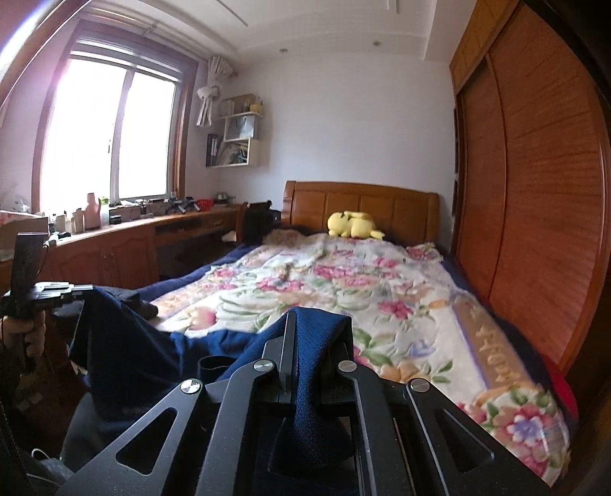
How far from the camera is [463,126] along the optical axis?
4.070 ft

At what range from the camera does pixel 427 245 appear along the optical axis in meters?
1.764

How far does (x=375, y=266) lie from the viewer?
145.1 centimetres

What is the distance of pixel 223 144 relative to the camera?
6.882 feet

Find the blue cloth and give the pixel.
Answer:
[313, 343]

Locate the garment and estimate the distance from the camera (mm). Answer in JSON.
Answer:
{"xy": [126, 336], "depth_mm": 292}

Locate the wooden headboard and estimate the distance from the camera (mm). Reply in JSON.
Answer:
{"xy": [363, 202], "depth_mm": 1978}

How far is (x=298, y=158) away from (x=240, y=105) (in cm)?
89.5

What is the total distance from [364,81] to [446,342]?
88.17 inches

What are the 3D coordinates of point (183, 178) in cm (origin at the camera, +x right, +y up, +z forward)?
(-111.1, 73.3, 187.8)

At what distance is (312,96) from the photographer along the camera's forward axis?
6.273ft

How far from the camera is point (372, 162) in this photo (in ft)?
6.309

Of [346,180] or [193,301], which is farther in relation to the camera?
[346,180]

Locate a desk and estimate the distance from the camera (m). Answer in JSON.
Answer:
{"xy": [126, 232], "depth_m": 1.076}

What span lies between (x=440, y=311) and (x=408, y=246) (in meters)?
1.139

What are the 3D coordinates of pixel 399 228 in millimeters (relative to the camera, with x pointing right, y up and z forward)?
(803, 256, 1895)

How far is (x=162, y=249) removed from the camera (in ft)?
4.721

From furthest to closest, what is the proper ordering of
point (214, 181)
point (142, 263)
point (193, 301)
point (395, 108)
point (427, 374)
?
point (214, 181), point (395, 108), point (142, 263), point (193, 301), point (427, 374)

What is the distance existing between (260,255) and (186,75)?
1.917 metres

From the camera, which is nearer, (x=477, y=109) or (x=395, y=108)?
(x=477, y=109)

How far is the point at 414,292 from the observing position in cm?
107.6
